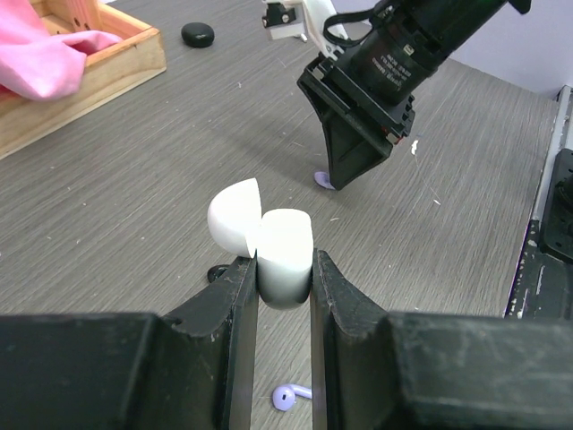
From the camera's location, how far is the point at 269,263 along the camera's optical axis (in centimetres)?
12.0

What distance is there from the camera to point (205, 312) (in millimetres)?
81

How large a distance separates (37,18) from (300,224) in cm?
50.1

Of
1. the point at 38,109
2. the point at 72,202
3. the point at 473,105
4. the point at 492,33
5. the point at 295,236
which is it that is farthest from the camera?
the point at 492,33

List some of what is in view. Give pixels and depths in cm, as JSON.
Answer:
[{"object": "white charging case", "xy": [285, 251], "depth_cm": 11.9}, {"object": "lilac earbud", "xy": [289, 396], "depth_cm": 24.2}]

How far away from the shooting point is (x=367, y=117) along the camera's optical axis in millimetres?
293

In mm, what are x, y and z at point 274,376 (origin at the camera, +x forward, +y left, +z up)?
(256, 9, -117)

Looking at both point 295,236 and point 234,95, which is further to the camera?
point 234,95

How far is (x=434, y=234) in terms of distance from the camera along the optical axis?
35.9 centimetres

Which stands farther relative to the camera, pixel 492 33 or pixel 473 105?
pixel 492 33

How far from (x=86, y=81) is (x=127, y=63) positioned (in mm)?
57

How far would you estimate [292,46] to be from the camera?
564 millimetres

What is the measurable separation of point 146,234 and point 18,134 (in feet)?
0.581

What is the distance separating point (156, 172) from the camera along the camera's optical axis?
0.363 meters

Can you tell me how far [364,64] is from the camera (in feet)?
0.890

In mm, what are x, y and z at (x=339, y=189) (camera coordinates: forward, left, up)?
(357, -54, 27)

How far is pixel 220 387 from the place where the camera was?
6.4cm

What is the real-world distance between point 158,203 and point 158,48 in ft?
0.764
